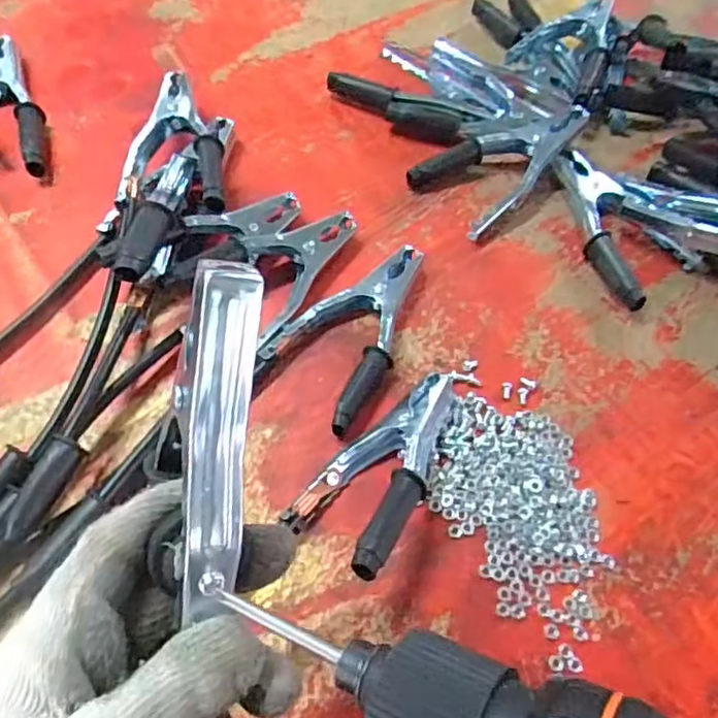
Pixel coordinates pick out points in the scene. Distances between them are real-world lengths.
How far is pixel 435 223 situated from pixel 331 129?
0.416 ft

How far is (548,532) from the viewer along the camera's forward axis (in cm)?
38.9

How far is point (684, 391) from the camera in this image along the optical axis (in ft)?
1.452

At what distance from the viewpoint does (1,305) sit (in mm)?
453

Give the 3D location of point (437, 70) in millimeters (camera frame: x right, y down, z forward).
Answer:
(70, -256, 565)

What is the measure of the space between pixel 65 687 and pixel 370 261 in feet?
1.155

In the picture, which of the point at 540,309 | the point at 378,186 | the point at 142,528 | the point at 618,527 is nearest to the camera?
the point at 142,528

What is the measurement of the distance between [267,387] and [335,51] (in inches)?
13.50

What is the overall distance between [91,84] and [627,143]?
47.2cm

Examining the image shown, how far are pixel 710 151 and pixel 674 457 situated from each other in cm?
28.5

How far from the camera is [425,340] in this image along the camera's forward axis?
45.2cm

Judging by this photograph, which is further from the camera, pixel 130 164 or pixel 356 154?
pixel 356 154

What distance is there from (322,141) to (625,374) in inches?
11.98

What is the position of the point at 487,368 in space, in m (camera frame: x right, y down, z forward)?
(0.090, 0.007, 0.444)

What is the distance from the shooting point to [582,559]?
1.264 ft

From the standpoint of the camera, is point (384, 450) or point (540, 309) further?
point (540, 309)

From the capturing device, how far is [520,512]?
1.285 ft

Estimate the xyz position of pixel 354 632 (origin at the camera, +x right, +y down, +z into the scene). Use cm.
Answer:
(-0.3, 15.6, 36.2)

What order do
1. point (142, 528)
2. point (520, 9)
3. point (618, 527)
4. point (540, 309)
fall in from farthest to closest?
point (520, 9) → point (540, 309) → point (618, 527) → point (142, 528)

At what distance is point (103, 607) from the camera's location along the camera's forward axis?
0.197m

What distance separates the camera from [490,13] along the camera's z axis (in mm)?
608

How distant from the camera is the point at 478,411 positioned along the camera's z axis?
42.4cm

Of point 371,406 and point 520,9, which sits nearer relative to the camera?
point 371,406
